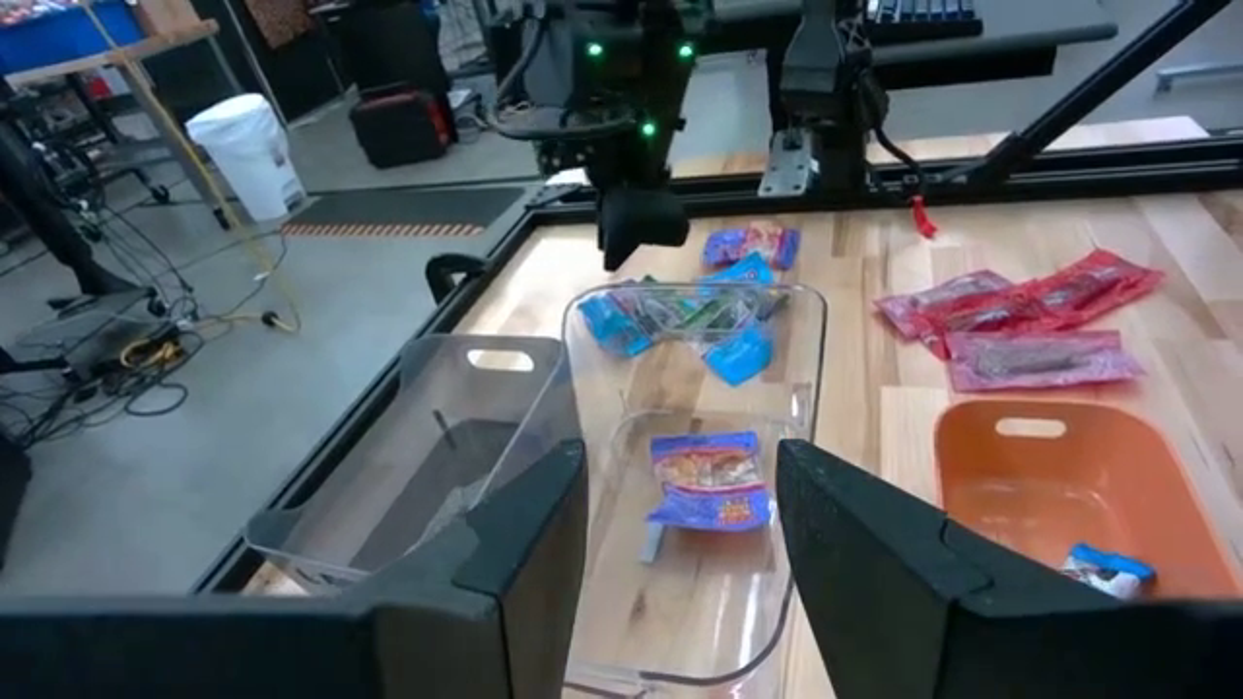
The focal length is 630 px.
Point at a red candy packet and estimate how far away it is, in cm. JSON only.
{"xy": [1041, 360], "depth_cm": 43.1}
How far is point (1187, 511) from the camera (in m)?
0.279
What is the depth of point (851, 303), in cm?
53.9
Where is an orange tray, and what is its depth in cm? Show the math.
Position in the image: (1063, 476)
Edge pixels: (1079, 540), (1119, 410)
Span in pixels = √((1119 - 1079)² + (540 - 410)²) = 136 px
Real span ≈ 7.2 cm
Depth = focal length × real span / span in pixels = 630 × 7.2 / 136 = 33.4 cm
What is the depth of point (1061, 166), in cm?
61.8
